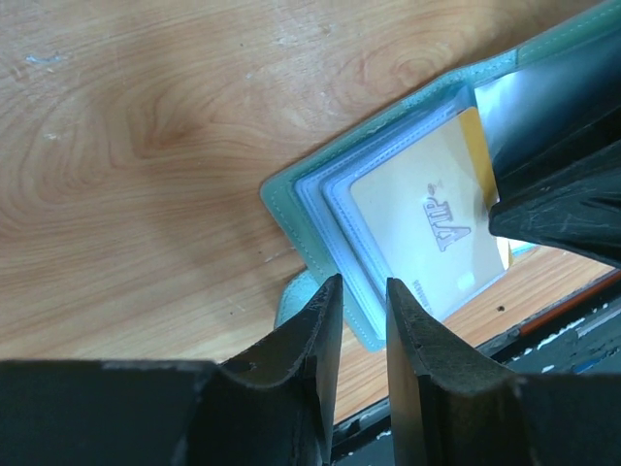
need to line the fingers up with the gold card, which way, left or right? Right.
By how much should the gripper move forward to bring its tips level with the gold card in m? Approximately 0.029 meters.
